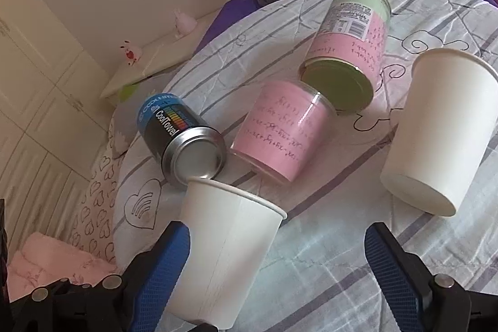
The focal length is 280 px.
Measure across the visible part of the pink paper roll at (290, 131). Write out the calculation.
Physical span ≈ 5.6 cm
Edge pixels: (252, 109), (315, 146)
Span in pixels = √((315 - 252)² + (146 - 109)²) = 73 px
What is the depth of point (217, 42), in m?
0.448
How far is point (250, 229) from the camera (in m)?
0.158
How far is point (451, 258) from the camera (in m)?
0.136
